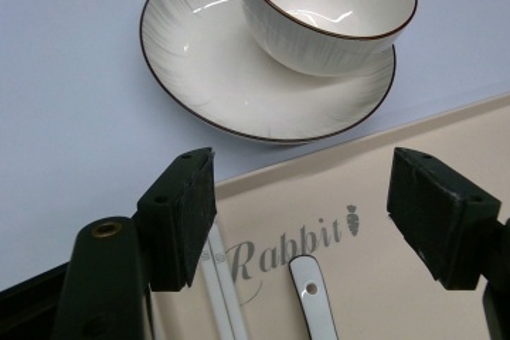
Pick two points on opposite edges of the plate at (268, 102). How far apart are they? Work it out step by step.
Real size: about 16.0 cm
Edges: (141, 36), (374, 110)
Apparent size = sqrt((374 - 141)^2 + (110 - 36)^2) = 244 px
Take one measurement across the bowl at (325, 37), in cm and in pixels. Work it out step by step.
Real size: about 8.9 cm
Edges: (254, 38), (397, 38)
Apparent size = 397 - 254 = 143 px
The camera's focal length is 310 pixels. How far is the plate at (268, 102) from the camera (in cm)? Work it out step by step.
Distance from the camera = focal length * real size / apparent size = 310 * 16.0 / 244 = 20.3 cm
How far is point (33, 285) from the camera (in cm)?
6.5
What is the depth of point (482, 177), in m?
0.233
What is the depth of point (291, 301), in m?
0.174
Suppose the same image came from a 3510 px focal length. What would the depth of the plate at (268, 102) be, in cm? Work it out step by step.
Distance from the camera = focal length * real size / apparent size = 3510 * 16.0 / 244 = 230.2 cm
